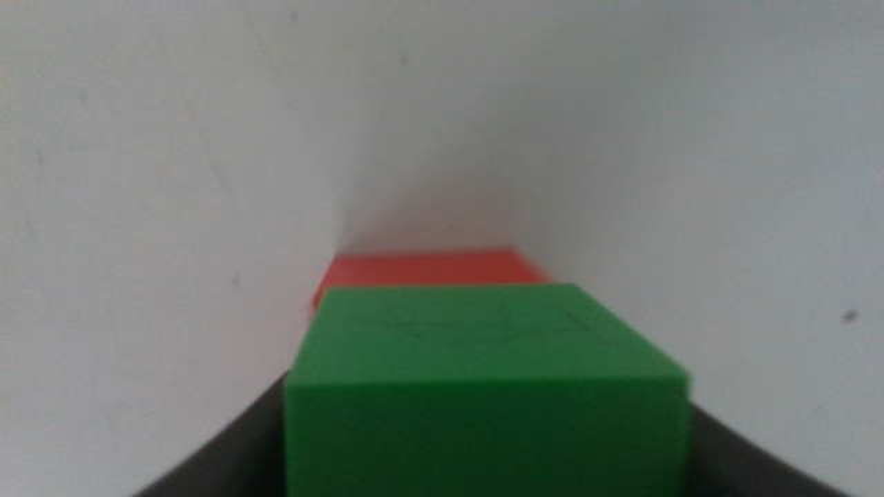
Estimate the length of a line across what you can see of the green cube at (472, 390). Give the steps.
Real size ≈ 5.8 cm
Endpoints: (285, 390), (687, 390)
Size in pixels = 687 - 285 = 402 px
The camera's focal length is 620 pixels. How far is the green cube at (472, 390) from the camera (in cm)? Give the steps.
Depth = focal length * real size / size in pixels = 620 * 5.8 / 402 = 8.9 cm
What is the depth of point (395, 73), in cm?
16.3
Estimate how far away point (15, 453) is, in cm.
17.0
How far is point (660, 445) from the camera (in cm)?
8.7
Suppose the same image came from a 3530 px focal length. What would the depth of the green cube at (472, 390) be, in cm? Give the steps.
Depth = focal length * real size / size in pixels = 3530 * 5.8 / 402 = 50.9 cm
